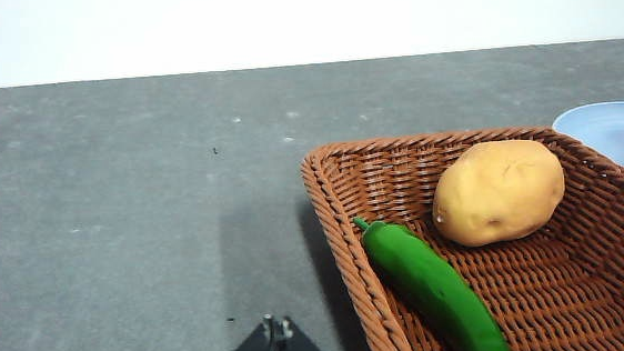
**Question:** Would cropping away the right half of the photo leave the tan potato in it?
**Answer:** no

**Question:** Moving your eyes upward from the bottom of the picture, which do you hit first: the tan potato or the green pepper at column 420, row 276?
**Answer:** the green pepper

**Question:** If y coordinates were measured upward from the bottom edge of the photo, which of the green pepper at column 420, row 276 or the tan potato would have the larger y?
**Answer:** the tan potato

